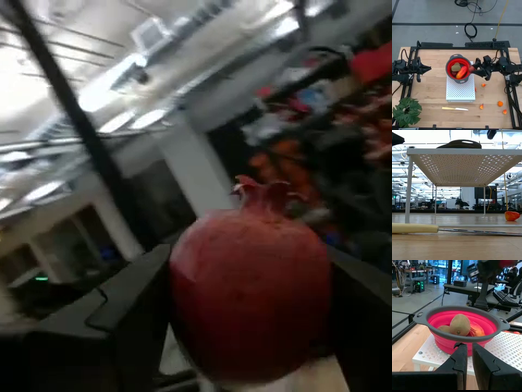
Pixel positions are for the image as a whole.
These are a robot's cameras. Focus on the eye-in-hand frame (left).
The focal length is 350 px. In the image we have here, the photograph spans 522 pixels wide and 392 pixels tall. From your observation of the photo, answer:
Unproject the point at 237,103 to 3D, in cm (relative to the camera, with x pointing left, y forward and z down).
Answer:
(-53.6, 447.2, -118.8)

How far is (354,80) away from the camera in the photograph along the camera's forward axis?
6.455ft

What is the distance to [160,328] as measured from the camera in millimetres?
88

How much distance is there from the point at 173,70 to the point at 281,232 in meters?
4.857

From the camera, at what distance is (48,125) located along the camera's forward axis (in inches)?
166.43

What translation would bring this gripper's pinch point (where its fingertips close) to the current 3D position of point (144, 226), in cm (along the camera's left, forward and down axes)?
(11.5, 58.2, 4.2)

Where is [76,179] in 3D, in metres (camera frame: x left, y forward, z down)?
(1.672, 4.973, -0.237)

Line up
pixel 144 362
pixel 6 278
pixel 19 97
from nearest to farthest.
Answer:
1. pixel 144 362
2. pixel 19 97
3. pixel 6 278

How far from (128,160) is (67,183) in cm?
90.0

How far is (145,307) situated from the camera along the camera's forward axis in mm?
75

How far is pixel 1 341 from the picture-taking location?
3.5 cm

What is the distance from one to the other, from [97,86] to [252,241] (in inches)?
182.78

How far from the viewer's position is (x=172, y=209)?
496.5cm

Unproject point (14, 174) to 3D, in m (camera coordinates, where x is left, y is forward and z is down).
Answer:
(2.336, 4.572, -0.274)

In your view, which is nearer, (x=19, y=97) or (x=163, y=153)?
(x=19, y=97)

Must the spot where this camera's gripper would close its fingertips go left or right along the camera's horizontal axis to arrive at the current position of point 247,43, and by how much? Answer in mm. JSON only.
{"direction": "right", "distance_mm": 622}

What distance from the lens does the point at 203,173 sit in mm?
4757

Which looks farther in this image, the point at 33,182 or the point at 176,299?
the point at 33,182

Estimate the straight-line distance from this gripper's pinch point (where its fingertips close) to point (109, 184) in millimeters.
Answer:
596

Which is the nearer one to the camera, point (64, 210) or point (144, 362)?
point (144, 362)

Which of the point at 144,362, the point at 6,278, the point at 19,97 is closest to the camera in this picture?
the point at 144,362

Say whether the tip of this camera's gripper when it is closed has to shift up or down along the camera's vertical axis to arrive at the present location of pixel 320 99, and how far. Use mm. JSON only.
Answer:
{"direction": "up", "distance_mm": 599}

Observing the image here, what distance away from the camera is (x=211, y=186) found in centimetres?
472.2

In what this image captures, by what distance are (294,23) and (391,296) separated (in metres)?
4.548

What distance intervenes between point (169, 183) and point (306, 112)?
117.45 inches

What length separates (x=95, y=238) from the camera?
4888 millimetres
